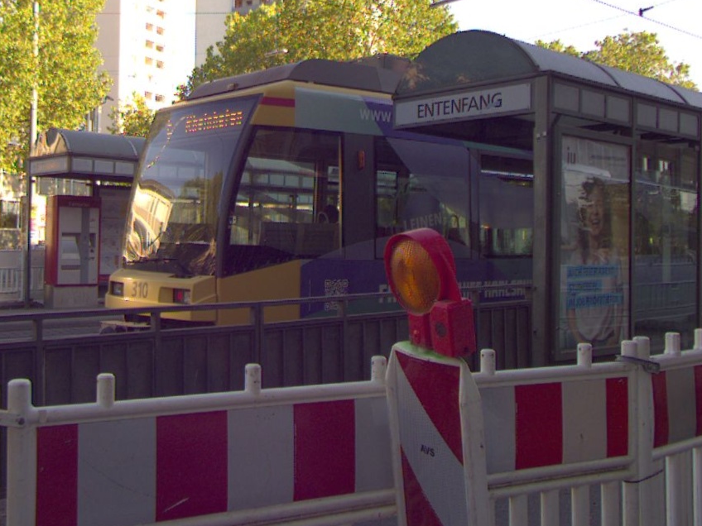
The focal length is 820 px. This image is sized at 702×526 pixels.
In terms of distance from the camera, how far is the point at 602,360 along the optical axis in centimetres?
773

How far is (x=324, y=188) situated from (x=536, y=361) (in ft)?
8.74

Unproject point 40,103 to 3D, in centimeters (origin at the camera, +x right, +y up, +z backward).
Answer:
(-1535, 759, -3836)

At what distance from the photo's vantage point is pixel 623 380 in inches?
316

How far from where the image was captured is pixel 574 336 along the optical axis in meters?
7.38

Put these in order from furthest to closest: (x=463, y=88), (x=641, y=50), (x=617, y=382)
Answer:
(x=641, y=50) → (x=617, y=382) → (x=463, y=88)

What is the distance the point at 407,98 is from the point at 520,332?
2410 millimetres

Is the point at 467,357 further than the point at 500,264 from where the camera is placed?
No

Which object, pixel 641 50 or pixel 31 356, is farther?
pixel 641 50

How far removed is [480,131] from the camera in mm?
9179

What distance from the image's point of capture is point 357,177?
27.6 feet

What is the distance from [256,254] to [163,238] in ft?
6.93

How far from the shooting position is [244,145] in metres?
10.4

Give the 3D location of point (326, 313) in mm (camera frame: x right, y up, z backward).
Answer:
(-266, -486, -8399)

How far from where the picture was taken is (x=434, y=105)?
7.70 meters

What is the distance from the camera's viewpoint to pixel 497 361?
6.76 metres

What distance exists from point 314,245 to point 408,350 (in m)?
2.64

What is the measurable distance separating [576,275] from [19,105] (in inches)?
1489

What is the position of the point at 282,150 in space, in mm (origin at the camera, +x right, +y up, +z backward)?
(-946, 1490, -11172)

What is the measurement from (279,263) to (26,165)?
790 cm

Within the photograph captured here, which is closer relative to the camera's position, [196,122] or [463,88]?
[463,88]

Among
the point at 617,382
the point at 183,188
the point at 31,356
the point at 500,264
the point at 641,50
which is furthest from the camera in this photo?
the point at 641,50

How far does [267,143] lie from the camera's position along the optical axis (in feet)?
35.0
